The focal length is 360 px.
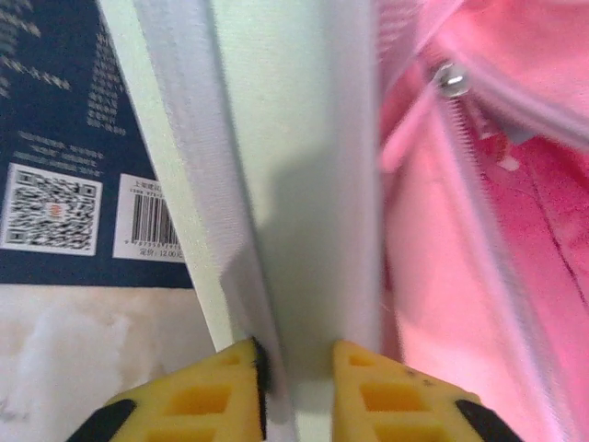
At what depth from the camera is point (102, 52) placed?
0.125m

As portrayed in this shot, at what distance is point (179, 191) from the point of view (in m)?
0.086

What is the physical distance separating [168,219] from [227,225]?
60 millimetres

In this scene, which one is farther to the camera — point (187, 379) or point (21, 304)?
point (21, 304)

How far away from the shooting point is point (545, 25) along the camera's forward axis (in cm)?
11.6

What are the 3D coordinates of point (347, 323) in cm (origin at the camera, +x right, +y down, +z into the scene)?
(1.4, 2.6, 9.4)

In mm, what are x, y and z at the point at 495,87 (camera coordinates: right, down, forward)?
(64, -43, 114)

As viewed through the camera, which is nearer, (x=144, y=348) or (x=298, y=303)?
(x=298, y=303)

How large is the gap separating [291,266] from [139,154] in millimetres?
78

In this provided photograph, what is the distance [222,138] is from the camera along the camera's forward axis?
3.05 inches

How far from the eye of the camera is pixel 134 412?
0.200ft

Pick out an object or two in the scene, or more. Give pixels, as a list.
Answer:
- pale case (294, 184)

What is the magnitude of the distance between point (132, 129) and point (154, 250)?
0.145ft

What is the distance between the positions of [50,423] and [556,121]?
0.178 metres

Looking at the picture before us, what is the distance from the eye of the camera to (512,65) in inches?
4.50

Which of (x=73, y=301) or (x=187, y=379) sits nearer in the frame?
(x=187, y=379)

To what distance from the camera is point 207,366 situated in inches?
3.05

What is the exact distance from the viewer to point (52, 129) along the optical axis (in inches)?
4.35
